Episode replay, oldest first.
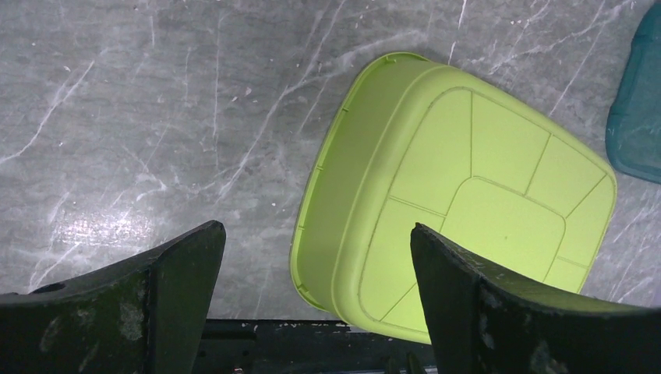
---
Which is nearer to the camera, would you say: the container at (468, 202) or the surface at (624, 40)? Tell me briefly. The container at (468, 202), it seems.
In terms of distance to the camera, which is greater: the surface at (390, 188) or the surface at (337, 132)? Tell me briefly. My answer is the surface at (337, 132).
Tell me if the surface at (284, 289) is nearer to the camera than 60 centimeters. Yes.
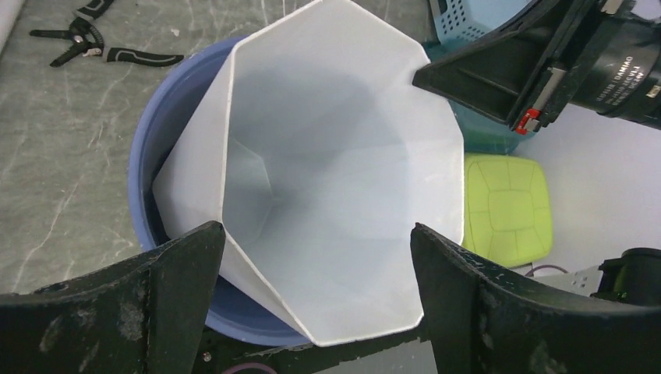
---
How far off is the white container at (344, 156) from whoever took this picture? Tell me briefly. That's 36.1 centimeters.
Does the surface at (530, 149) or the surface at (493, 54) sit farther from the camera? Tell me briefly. Looks like the surface at (530, 149).
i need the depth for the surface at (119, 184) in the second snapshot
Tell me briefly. The surface at (119, 184) in the second snapshot sits about 45.5 centimeters away.
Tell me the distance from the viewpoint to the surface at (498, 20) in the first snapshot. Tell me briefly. Estimated at 36.0 centimeters.
